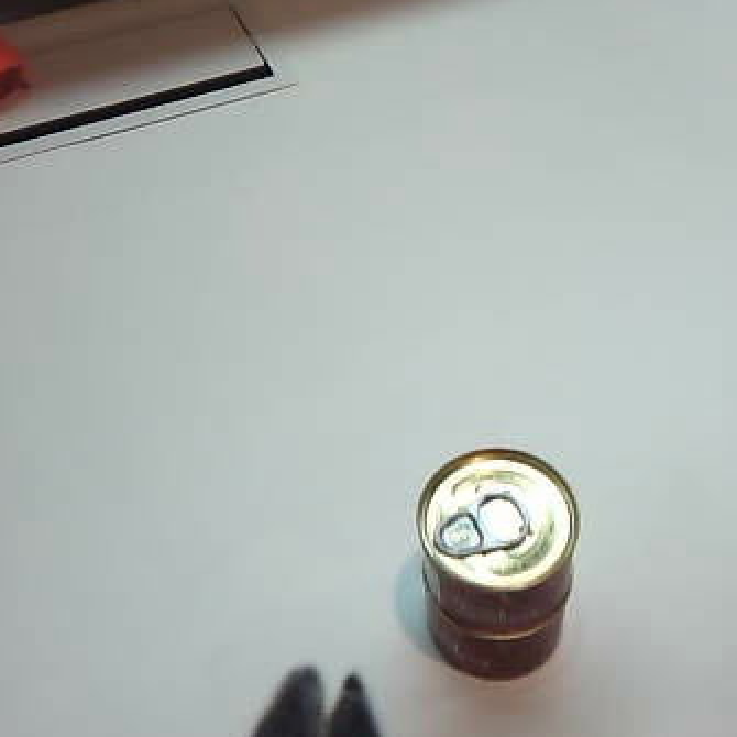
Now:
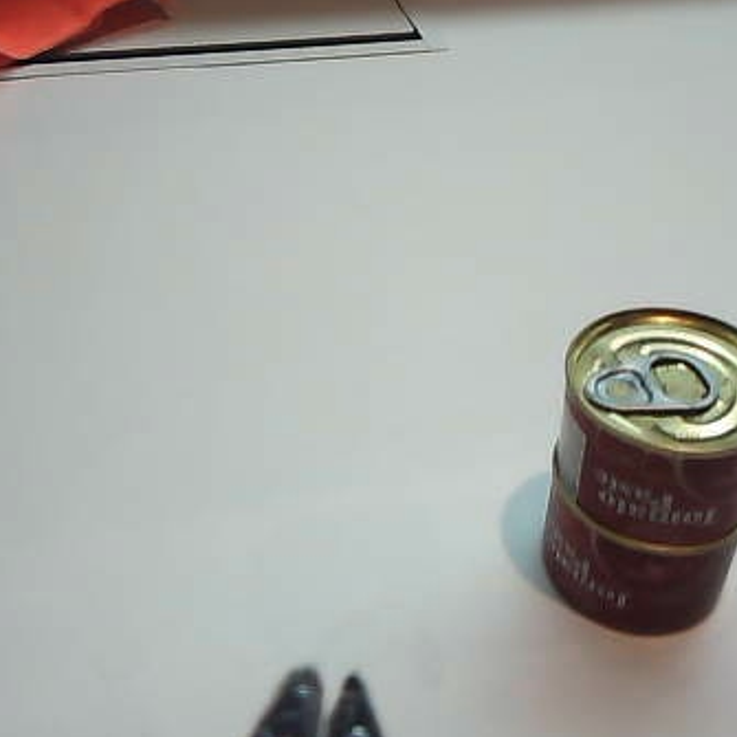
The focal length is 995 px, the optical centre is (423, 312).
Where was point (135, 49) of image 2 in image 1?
[3, 134]
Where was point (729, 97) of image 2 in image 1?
[558, 101]
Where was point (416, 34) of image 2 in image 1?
[266, 68]
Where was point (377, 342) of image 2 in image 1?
[276, 437]
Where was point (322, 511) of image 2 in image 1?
[253, 615]
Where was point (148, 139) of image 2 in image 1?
[40, 244]
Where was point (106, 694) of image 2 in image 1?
out of view
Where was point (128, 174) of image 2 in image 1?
[30, 290]
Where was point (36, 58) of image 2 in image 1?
out of view
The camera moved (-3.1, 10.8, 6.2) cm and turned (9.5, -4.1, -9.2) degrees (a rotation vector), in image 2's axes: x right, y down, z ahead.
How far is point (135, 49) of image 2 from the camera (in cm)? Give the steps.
In image 1: (3, 134)
Lens distortion: small
Without the rotation = (3, 134) rotated by (-9.5, 4.1, 9.2) degrees = (111, 247)
Parallax in y = 247 − 49 = 198 px
Pixels from centre = 247 − 312 = -65 px
Depth = (focal length × move down − pixels from centre × move ahead) ÷ parallax = (995 × 10.8 − (-65) × 6.2) ÷ 198 = (10746 − (-403)) ÷ 198 = 11149 ÷ 198 = 56.3 cm
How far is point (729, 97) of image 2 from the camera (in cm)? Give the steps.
In image 1: (558, 101)
Lens distortion: small
Without the rotation = (558, 101) rotated by (-9.5, 4.1, 9.2) degrees = (647, 296)
Parallax in y = 296 − 97 = 199 px
Pixels from centre = 296 − 312 = -16 px
Depth = (focal length × move down − pixels from centre × move ahead) ÷ parallax = (995 × 10.8 − (-16) × 6.2) ÷ 199 = (10746 − (-99.2)) ÷ 199 = 10845.2 ÷ 199 = 54.5 cm
